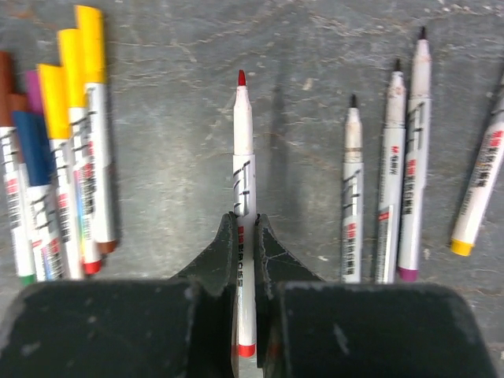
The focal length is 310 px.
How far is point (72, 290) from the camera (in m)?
0.034
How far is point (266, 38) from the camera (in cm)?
16.8
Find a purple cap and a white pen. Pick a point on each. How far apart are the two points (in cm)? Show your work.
Purple cap: pixel (32, 76), depth: about 17.1 cm
White pen: pixel (419, 105), depth: about 15.8 cm
Difference in the image plane: about 21.0 cm
Depth difference = 17.1 - 15.8 = 1.3 cm
Total distance = sqrt(difference in the image plane^2 + depth difference^2) = sqrt(21.0^2 + 1.3^2) = 21.0 cm
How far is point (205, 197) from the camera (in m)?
0.184
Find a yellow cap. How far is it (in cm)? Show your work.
Location: (90, 19)
Edges: (82, 44), (103, 43)
Size in the image = sqrt((103 - 82)^2 + (44 - 43)^2) = 21 px
Physical size: about 1.1 cm
Distance = focal length * physical size / size in the image = 310 * 1.1 / 21 = 16.2 cm
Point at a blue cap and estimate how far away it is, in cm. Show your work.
Location: (35, 159)
Edges: (23, 112), (41, 185)
Size in the image = sqrt((41 - 23)^2 + (185 - 112)^2) = 75 px
Physical size: about 4.0 cm
Distance = focal length * physical size / size in the image = 310 * 4.0 / 75 = 16.5 cm
